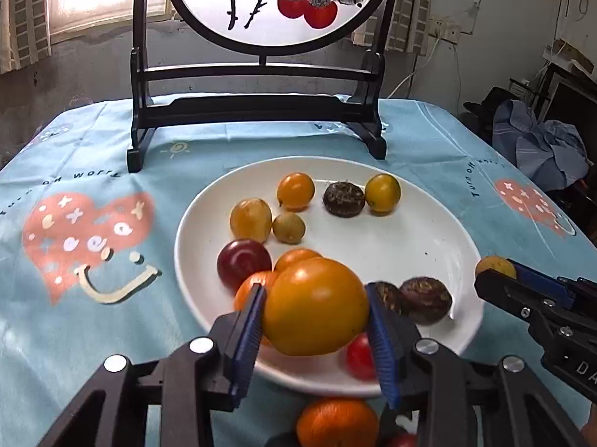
Query: For grasp planning: is the width of the smooth orange tomato @ (317, 305) more than 2 cm? Return a boolean.
Result: True
Query: Look at the smooth orange tomato @ (317, 305): is the white oval plate @ (422, 240) to its left or its right in the photo?
Result: Right
Query: Taking the small orange fruit @ (336, 429) as the starting point, is the white oval plate @ (422, 240) up or down in the frame?
Result: Up
Query: If the robot picked up the smooth orange tomato @ (317, 305), which way would it have to carry it in the image to reach the small orange fruit @ (336, 429), down or up?
Result: Down
Query: Can you tell whether the white oval plate @ (422, 240) is farther from the camera or closer to it than the small orange fruit @ (336, 429)?
Result: Farther
Query: Is the smooth orange tomato @ (317, 305) supposed to come closer to the camera or go farther from the camera to get to the white oval plate @ (422, 240)?
Result: Farther
